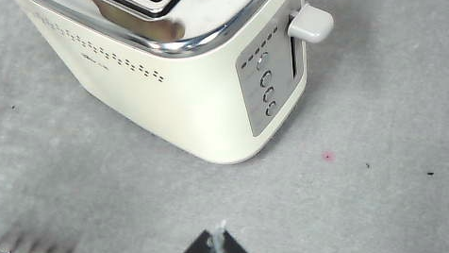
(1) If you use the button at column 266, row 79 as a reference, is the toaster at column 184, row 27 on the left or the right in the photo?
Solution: left
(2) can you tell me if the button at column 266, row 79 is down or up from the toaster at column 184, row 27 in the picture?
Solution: down
